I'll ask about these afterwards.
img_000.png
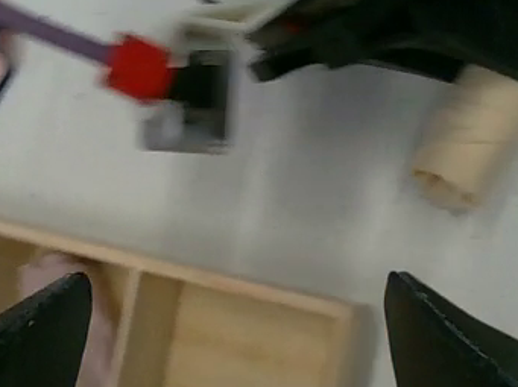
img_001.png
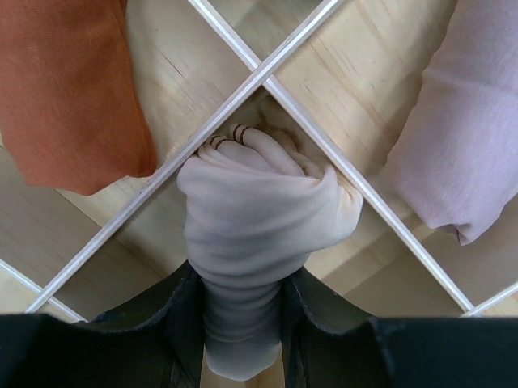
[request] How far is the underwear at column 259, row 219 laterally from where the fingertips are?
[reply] That's 7 mm right.
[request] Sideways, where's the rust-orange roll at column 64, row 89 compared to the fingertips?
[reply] I'd say 50 mm left.
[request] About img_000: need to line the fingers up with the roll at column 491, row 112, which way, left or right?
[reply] The roll at column 491, row 112? right.
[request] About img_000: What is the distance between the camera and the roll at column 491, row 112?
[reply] About 265 mm.
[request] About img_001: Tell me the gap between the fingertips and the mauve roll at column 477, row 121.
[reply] Looks like 102 mm.
